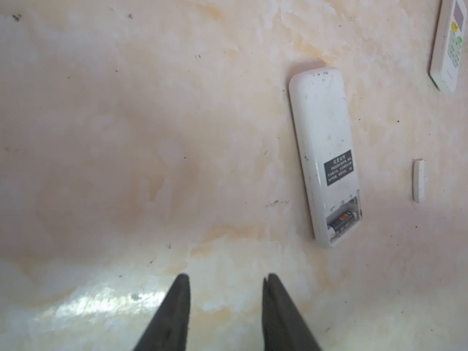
[request] Would the left arm have the shorter reach to the small white cover near [419, 181], if arms stood at the photo's left and right edges? Answer in JSON.
[reply] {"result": "no"}
[request] Was the camera aimed too far right to have the white remote control centred? Answer in JSON.
[reply] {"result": "no"}
[request] If this image were projected onto a see-through screen, is the white remote control on the right or left for viewers on the projector's side? Answer in JSON.
[reply] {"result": "right"}
[request] Should someone behind the camera, looking the same way, grab the small white cover near [419, 181] with their left or right hand if they want to reach across their body? Answer in JSON.
[reply] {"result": "left"}
